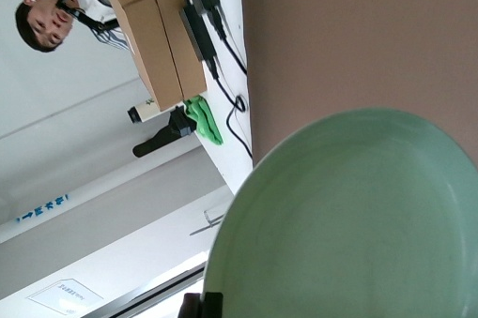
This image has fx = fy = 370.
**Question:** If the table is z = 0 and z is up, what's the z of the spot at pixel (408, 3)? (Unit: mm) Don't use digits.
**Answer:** Zero millimetres

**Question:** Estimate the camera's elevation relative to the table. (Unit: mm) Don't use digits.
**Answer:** Two hundred eight millimetres

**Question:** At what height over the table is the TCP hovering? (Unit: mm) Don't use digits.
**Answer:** Two hundred nineteen millimetres

